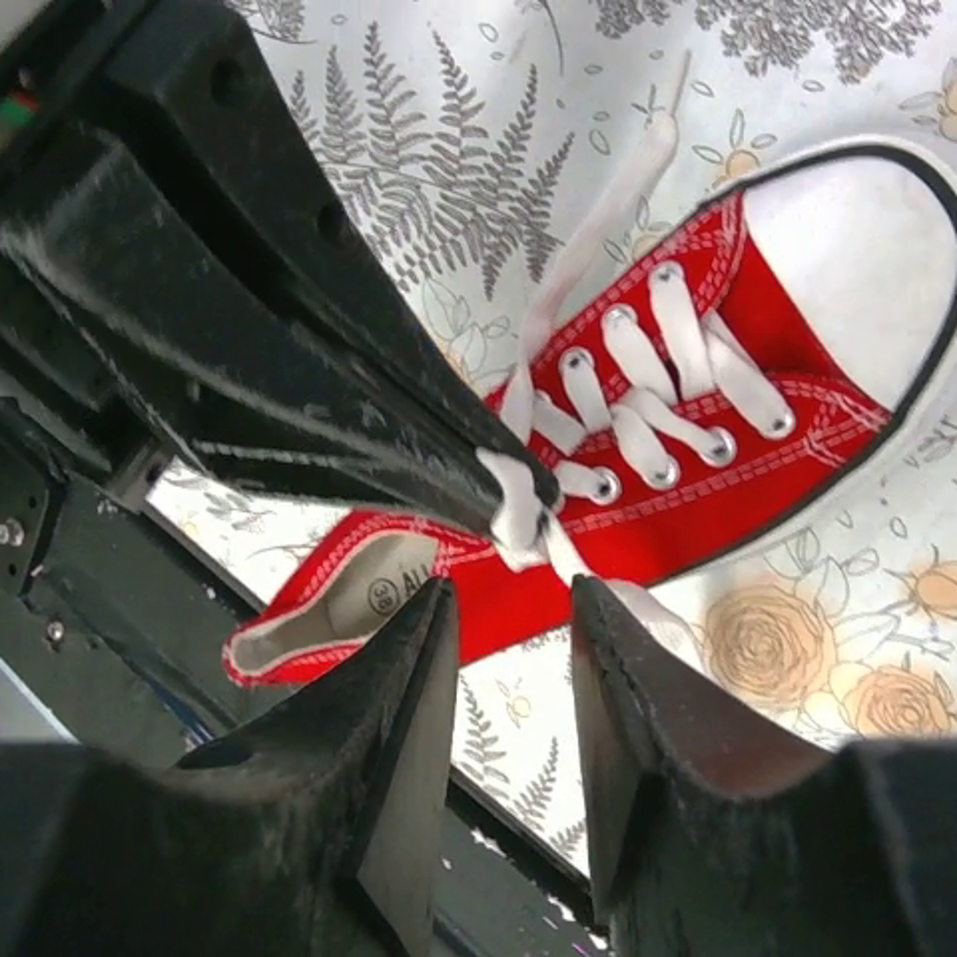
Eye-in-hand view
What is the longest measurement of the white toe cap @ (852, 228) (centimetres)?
5.3 cm.

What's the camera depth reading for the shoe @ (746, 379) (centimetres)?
21.8 cm.

